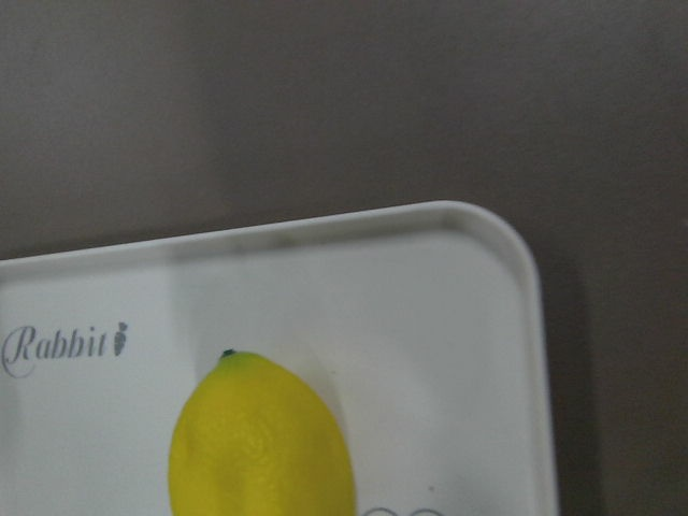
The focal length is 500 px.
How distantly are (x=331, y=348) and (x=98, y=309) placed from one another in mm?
127

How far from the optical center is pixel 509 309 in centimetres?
19.3

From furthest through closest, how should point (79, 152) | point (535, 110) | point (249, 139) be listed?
1. point (79, 152)
2. point (249, 139)
3. point (535, 110)

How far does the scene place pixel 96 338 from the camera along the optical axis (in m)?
0.255

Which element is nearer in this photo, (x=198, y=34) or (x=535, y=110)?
(x=535, y=110)

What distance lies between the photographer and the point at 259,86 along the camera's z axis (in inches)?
8.90

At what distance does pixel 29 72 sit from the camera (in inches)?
10.61

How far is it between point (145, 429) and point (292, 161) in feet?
0.495

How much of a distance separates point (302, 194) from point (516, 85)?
98mm

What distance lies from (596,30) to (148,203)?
0.682 ft

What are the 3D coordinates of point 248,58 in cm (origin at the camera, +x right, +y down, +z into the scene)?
(-4.4, -9.1, 22.8)

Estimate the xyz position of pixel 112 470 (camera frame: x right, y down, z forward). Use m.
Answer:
(-0.119, 0.109, 0.253)

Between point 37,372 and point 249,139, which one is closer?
point 249,139

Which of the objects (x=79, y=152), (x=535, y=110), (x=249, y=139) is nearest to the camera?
(x=535, y=110)

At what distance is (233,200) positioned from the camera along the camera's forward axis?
0.231m

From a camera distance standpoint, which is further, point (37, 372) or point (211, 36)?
point (37, 372)

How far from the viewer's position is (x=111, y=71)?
0.827ft

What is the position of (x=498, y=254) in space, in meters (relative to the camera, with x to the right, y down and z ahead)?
(0.060, -0.001, 0.194)

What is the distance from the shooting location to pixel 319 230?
0.213 meters

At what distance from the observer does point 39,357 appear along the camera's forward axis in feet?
0.878

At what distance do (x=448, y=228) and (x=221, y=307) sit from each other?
0.361 ft

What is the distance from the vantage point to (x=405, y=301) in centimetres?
20.5
